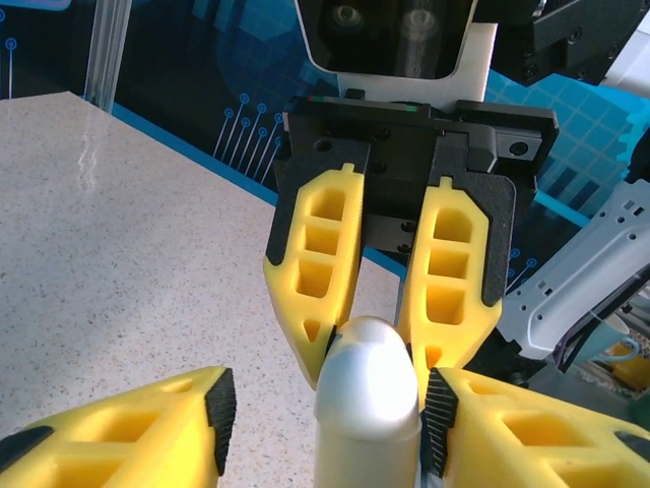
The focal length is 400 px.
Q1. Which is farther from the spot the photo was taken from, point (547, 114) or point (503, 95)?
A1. point (503, 95)

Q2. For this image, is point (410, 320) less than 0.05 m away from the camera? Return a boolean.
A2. false

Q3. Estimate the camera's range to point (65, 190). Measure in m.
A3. 0.515

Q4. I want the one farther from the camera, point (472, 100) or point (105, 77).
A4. point (105, 77)

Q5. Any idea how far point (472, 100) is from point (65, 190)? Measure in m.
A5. 0.545

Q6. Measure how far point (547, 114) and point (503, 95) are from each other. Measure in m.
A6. 0.564

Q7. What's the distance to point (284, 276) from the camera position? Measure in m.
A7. 0.117

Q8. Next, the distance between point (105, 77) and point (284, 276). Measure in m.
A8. 0.815

